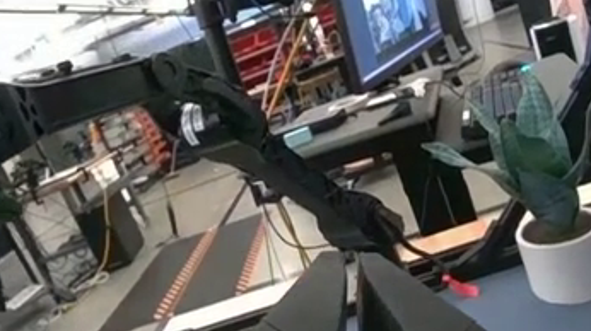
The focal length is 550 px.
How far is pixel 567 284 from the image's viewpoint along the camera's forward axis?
592 mm

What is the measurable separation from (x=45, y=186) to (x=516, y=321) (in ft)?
13.738

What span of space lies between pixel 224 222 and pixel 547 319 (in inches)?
152.73

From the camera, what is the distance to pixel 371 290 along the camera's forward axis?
0.287 feet

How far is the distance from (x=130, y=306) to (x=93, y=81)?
3.280m

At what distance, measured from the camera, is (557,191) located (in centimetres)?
57.5

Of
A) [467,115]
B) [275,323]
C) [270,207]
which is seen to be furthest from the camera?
[270,207]

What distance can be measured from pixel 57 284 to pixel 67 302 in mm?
171

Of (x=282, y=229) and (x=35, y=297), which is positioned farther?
(x=35, y=297)

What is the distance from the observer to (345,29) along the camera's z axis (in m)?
1.022

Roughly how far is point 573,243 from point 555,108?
6.75 inches

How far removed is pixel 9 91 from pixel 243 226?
3.797 metres

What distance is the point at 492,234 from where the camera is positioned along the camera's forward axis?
71.9cm

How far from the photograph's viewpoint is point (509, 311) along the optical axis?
2.063 feet

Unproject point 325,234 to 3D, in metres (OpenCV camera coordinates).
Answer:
(0.038, 0.088, 0.704)

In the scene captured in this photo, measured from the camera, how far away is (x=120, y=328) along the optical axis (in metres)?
3.181

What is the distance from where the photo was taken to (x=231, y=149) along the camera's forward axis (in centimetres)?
55.1

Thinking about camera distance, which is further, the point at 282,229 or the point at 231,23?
the point at 282,229

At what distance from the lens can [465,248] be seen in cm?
77.5

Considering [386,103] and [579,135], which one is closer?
[579,135]

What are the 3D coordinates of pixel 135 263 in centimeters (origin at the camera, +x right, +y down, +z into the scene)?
(-123.8, 76.3, 427.8)

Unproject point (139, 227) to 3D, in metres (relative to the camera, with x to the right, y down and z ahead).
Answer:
(-1.285, 0.515, 4.545)

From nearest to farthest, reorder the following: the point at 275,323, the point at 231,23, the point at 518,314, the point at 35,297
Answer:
the point at 275,323 → the point at 518,314 → the point at 231,23 → the point at 35,297
